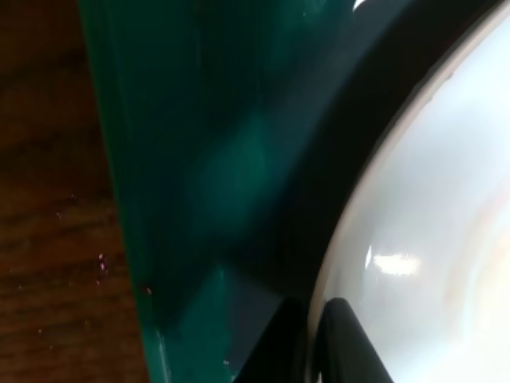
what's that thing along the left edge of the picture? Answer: it's a dark brown wooden surface, probably a tabletop.
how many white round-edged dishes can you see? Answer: just one
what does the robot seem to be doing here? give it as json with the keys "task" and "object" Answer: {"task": "gripping or placing a dish by its rim", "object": "white round dish"}
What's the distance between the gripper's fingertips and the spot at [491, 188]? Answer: Right now, the spot at [491, 188] is 4.8 cm from the gripper tips.
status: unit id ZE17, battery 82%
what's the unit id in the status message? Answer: ZE17
